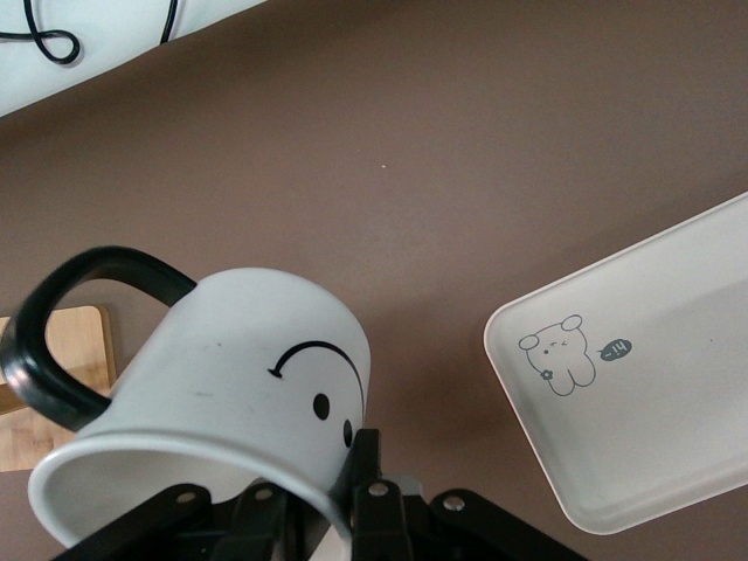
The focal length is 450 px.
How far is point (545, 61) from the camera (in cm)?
40.4
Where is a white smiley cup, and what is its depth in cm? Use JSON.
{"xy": [242, 390], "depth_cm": 13.0}
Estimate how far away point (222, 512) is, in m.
0.108
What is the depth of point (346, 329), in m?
0.174
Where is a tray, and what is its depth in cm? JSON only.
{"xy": [620, 361], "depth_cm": 39.5}
